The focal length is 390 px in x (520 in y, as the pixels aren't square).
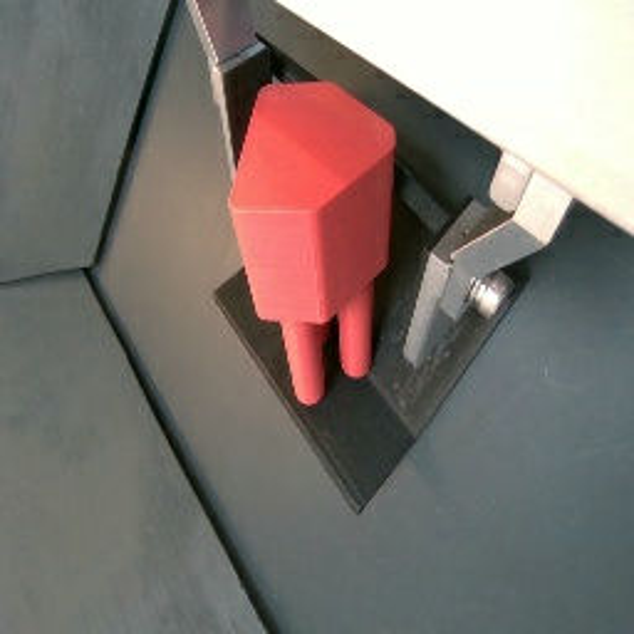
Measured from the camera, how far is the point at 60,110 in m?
0.296

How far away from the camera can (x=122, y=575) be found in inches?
10.40

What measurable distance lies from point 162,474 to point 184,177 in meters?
0.168

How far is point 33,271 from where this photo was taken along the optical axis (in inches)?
13.74

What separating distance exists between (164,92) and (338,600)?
0.291 metres

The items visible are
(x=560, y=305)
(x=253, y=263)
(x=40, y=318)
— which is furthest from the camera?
(x=40, y=318)

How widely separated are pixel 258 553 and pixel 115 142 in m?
0.261

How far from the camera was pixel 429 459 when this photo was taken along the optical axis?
196 millimetres

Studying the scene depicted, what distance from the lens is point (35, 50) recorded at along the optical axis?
0.279 meters

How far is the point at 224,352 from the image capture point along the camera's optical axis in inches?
10.70

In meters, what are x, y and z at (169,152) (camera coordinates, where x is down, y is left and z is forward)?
(-0.094, 0.106, 0.292)

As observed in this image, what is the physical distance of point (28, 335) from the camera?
33.5 cm

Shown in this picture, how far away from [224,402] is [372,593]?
0.437 ft

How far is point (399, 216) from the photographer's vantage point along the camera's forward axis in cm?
19.0

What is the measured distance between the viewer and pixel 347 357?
0.624ft

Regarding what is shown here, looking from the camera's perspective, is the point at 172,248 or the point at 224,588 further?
the point at 172,248

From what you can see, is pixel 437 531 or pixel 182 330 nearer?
pixel 437 531

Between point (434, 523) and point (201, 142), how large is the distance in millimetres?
234

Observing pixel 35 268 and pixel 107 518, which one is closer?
pixel 107 518

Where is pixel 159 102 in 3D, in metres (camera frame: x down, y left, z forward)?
(-0.123, 0.115, 0.294)

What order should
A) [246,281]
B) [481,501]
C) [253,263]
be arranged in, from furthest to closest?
[246,281] → [481,501] → [253,263]

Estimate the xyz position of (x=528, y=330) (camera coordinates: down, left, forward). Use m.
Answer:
(0.005, -0.096, 0.168)

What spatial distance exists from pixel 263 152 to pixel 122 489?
0.245 meters
